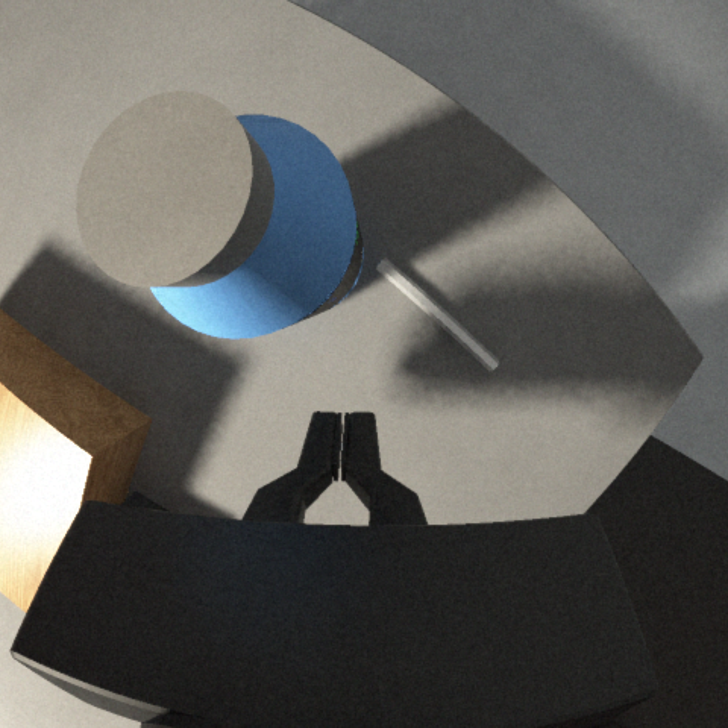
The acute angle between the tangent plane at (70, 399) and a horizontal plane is 90°.
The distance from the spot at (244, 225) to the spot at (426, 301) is 12.3cm.
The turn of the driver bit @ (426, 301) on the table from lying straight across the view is 41°.
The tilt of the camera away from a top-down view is 10°.
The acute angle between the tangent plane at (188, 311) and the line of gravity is 29°.
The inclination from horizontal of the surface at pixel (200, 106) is 0°.
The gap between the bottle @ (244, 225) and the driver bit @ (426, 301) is 0.5cm.
